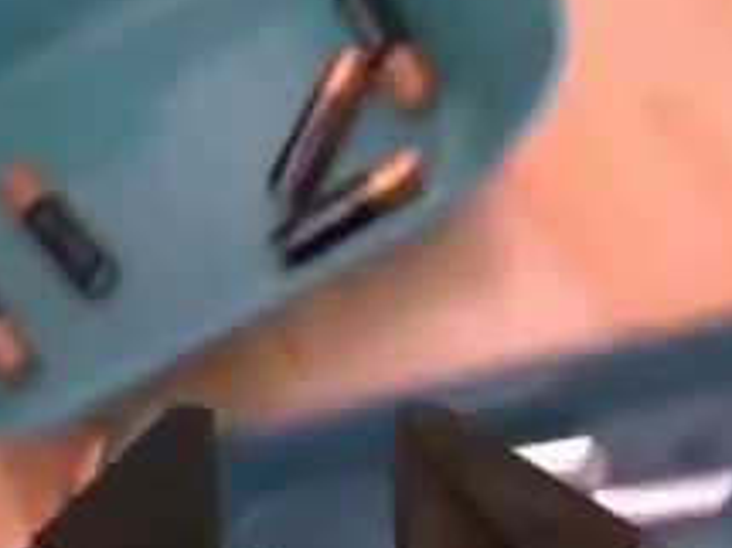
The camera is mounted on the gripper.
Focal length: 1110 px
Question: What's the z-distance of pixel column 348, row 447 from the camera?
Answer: 30.7 cm.

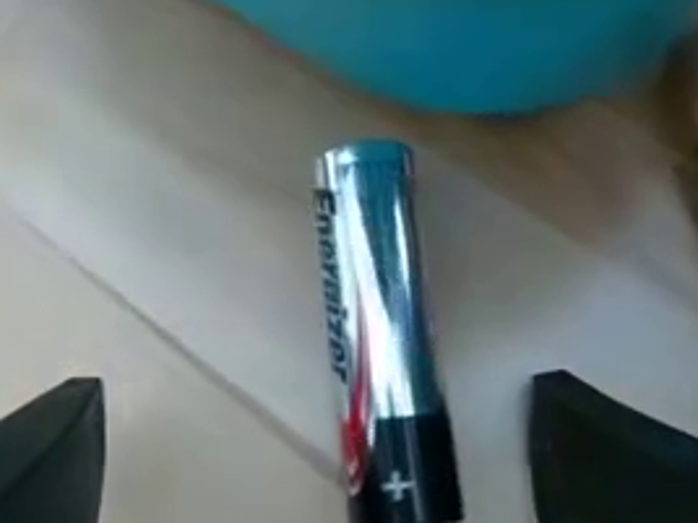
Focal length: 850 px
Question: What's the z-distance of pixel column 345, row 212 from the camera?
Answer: 10.5 cm.

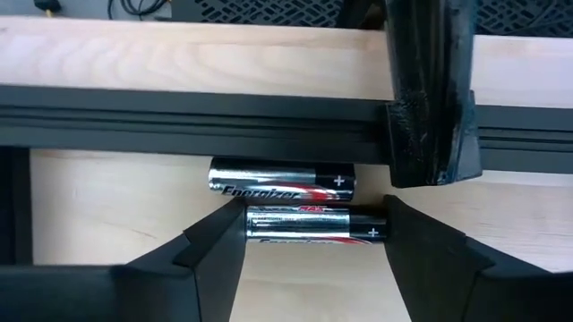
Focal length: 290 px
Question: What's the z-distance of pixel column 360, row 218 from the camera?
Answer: 9.1 cm.

